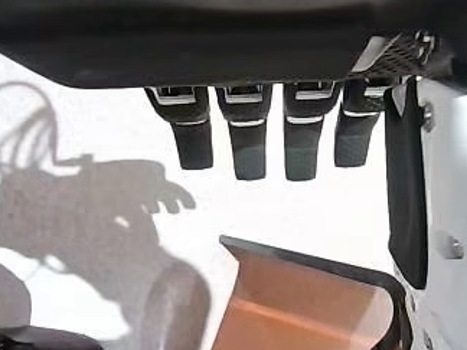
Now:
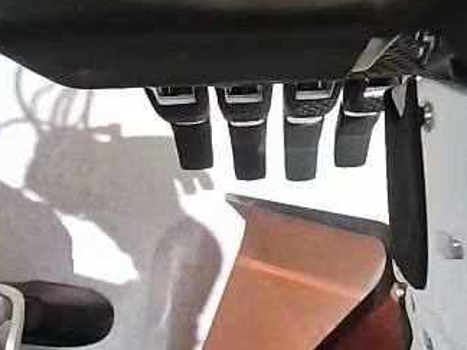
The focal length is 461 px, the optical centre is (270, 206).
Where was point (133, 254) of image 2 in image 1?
[122, 299]
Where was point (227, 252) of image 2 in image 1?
[220, 294]
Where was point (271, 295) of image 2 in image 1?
[263, 338]
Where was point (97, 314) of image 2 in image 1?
out of view
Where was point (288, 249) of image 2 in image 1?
[280, 291]
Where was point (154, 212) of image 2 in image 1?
[149, 254]
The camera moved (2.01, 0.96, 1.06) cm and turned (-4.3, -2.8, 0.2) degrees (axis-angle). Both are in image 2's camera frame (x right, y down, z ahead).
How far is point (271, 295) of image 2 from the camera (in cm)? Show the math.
In image 1: (263, 338)
Lens distortion: small
Without the rotation = (263, 338) rotated by (4.3, 2.8, -0.2) degrees = (286, 301)
Shift in x = 286 - 271 = 15 px
Pixels from centre = 286 - 270 = 16 px
Depth = (focal length * move right - pixels from centre * move ahead) / shift = (461 * 2.01 - 16 * 1.06) / 15 = (926.61 - 16.96) / 15 = 909.65 / 15 = 60.6 cm
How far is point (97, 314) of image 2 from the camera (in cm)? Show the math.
In image 1: out of view, so can't triangulate
Estimated depth: about 48.3 cm
